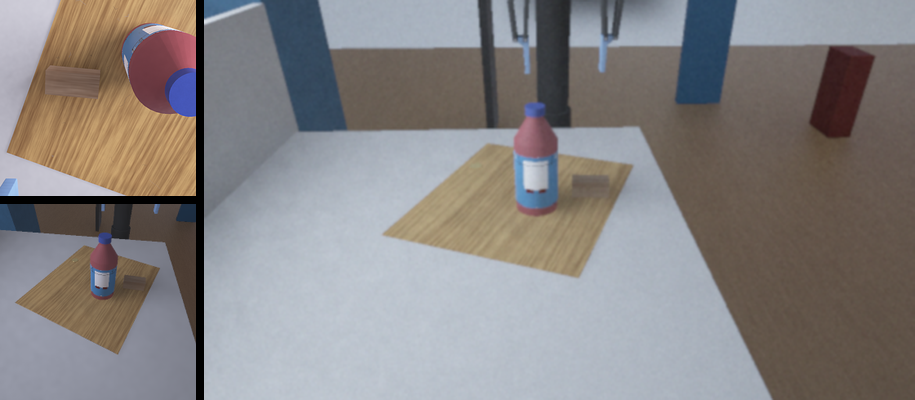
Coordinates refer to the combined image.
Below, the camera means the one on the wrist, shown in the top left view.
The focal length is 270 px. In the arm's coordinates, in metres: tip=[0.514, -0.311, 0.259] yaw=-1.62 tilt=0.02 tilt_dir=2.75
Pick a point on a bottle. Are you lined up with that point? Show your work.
Bottle: at (169, 69)
Spot straight below the gripper: (109, 86)
Gap right in the picture ≈ 0.037 m
Gap up in the picture ≈ 0.057 m
Picture right, in the arm's axes = (cos(yaw), sin(yaw)) = (cos(-1.62), sin(-1.62)) = (-0.049, -0.999)
Picture up, in the arm's axes = (-sin(yaw), cos(yaw)) = (0.999, -0.049)
Move = gap right × picture right + gap up × picture up = 0.037 × (-0.049, -0.999) + 0.057 × (0.999, -0.049) = (0.055, -0.040) m
New position = tip + move = (0.514, -0.311) + (0.055, -0.040) = (0.569, -0.351) m
Length of the move = √(0.055² + (-0.040)²) = 0.068 m
Lined up (within 0.02 m)? 0.068 ≥ 0.02, so no
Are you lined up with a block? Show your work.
Block: at (72, 81)
Spot straight below the gripper: (109, 86)
Gap right in the picture ≈ -0.046 m
Gap up in the picture ≈ 0.013 m
Picture right, in the arm's axes = (cos(yaw), sin(yaw)) = (cos(-1.62), sin(-1.62)) = (-0.049, -0.999)
Picture up, in the arm's axes = (-sin(yaw), cos(yaw)) = (0.999, -0.049)
Move = gap right × picture right + gap up × picture up = -0.046 × (-0.049, -0.999) + 0.013 × (0.999, -0.049) = (0.015, 0.045) m
New position = tip + move = (0.514, -0.311) + (0.015, 0.045) = (0.529, -0.266) m
Length of the move = √(0.015² + 0.045²) = 0.047 m
Lined up (within 0.02 m)? 0.047 ≥ 0.02, so no
